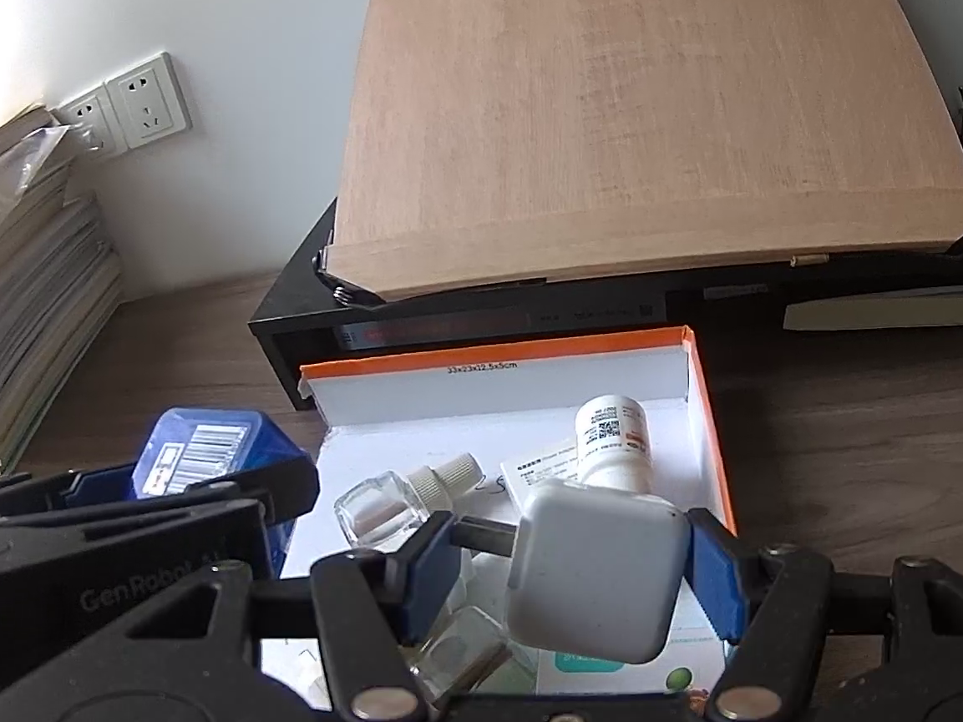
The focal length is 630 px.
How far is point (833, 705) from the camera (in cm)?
5.3
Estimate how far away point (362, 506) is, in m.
0.29
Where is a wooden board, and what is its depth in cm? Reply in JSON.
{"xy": [704, 100], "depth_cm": 33.5}
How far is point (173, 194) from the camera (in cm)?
51.8
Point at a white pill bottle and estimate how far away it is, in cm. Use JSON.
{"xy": [611, 424], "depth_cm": 26.3}
